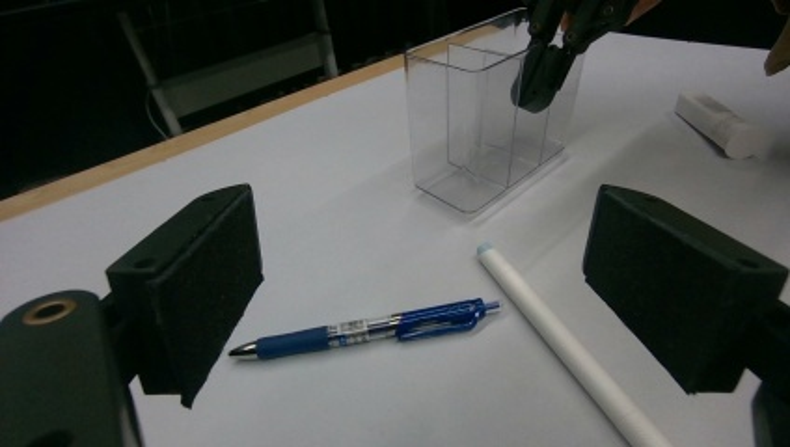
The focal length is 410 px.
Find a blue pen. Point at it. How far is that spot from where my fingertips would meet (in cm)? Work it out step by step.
Where the fingertips would meet: pixel (431, 230), depth ≈ 11.2 cm
Blue pen: pixel (448, 319), depth ≈ 22.2 cm
Forward = object depth − fingertip depth = 22.2 − 11.2 = 11.0 cm
Right of the fingertips ≈ 1.9 cm
Down from the fingertips ≈ 5.0 cm
Distance = √(forward² + right² + down²) = √(11.0² + 1.9² + 5.0²) = 12.2 cm
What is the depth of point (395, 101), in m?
0.48
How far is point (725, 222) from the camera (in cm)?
26.3
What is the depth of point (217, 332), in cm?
8.4
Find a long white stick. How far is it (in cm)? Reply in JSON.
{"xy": [626, 416], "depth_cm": 16.9}
